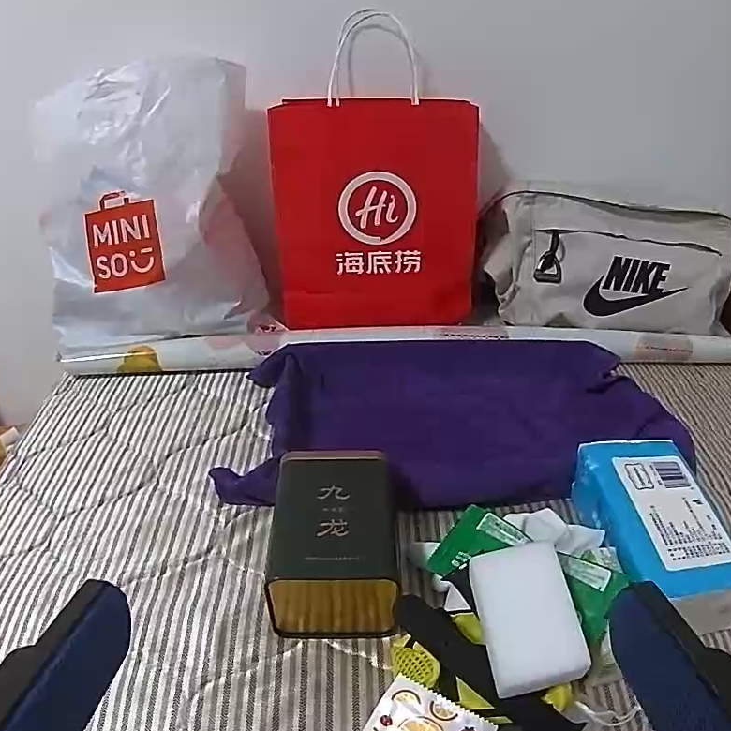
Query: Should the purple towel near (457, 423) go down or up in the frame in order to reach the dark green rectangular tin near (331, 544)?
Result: down
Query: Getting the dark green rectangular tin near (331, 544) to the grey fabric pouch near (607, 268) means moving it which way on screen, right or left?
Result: right
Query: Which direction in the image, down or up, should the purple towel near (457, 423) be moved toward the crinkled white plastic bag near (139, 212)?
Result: up
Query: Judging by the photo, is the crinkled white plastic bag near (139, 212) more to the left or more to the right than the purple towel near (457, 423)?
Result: left
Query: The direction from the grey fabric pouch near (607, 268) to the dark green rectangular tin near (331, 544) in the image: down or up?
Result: down
